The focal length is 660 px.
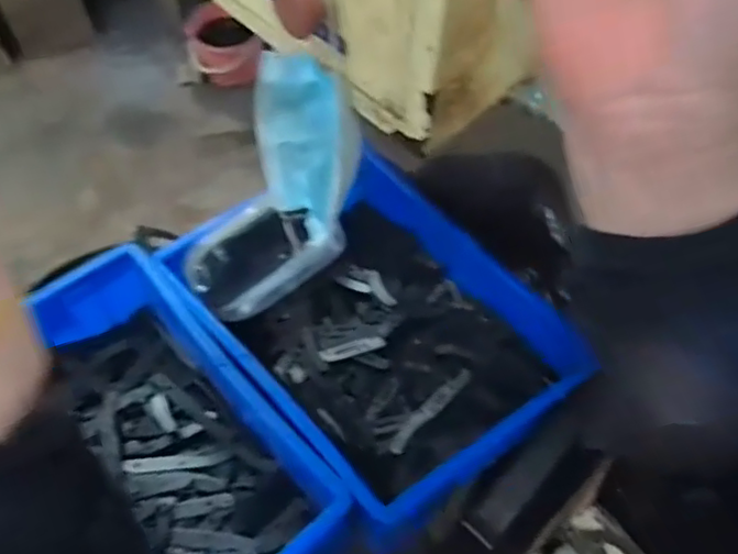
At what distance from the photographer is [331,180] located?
0.540 m

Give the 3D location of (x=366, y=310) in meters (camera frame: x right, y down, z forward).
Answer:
(-0.003, 0.041, 0.808)

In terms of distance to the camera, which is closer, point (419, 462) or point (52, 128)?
point (419, 462)

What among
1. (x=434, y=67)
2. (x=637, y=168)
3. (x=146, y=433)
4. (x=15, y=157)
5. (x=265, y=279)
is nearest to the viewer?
(x=637, y=168)

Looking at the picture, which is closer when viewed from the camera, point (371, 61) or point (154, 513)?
point (371, 61)

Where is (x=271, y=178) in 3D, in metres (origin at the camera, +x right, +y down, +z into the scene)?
(-0.089, -0.089, 0.607)

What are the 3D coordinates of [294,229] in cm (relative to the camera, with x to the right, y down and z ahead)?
(-7.3, -4.7, 65.4)

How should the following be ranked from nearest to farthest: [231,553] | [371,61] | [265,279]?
[371,61], [231,553], [265,279]

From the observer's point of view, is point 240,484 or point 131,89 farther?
point 131,89

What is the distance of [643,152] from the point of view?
185 millimetres

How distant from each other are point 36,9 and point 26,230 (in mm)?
689

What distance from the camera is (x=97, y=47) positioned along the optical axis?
198.4 centimetres

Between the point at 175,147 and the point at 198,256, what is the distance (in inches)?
47.94

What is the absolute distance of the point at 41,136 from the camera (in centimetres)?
159.1

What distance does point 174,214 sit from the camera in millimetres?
1743

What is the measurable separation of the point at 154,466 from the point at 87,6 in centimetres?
164.4

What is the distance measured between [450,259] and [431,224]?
49 millimetres

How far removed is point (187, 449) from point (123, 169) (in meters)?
1.153

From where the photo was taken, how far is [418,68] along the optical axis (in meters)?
0.424

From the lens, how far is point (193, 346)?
75.7 cm

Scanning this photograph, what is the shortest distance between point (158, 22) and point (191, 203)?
0.541m

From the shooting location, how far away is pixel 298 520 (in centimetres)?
69.2

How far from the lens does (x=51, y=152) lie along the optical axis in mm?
1605
